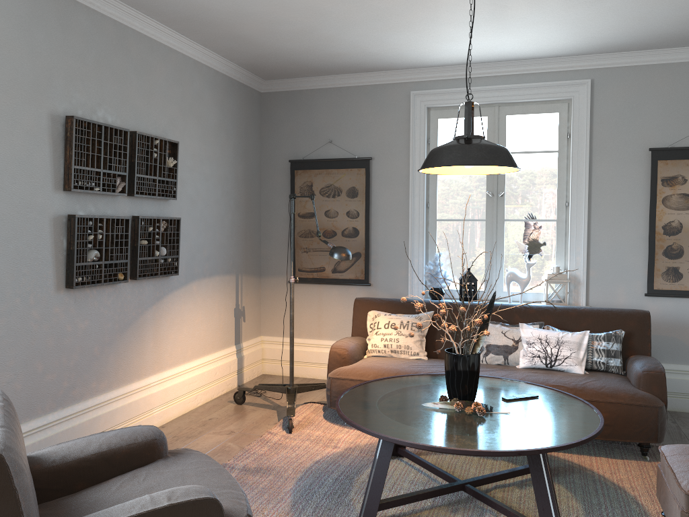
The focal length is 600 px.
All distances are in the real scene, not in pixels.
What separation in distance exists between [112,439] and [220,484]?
513mm

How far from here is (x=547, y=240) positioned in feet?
16.0

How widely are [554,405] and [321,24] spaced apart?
9.11 feet

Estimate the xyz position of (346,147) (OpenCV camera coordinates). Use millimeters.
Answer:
(21, -965, 5355)

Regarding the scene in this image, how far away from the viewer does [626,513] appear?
2866 mm

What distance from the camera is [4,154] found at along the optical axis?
9.67 feet

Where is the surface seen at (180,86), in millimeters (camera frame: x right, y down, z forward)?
(-1198, -1229, 4363)

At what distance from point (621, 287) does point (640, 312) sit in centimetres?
58

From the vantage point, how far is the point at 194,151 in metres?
4.55

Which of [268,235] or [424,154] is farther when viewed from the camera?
[268,235]

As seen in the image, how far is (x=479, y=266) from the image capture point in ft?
16.6

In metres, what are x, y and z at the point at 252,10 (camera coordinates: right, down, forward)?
(-0.58, -1.53, 3.74)

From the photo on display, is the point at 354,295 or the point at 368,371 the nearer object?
the point at 368,371

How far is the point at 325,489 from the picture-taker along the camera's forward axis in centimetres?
308

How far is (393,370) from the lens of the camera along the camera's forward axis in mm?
4006

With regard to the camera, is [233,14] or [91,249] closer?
[91,249]

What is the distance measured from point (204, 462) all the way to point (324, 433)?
1.67 metres

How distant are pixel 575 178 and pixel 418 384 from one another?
238cm

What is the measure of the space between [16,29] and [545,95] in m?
3.73

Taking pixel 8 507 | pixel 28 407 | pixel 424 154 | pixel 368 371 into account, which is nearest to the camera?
pixel 8 507

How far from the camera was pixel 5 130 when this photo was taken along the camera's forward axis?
2952 mm

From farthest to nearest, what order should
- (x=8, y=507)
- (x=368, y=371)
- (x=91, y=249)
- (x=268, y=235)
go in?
(x=268, y=235) > (x=368, y=371) > (x=91, y=249) > (x=8, y=507)

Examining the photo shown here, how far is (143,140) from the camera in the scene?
12.7ft
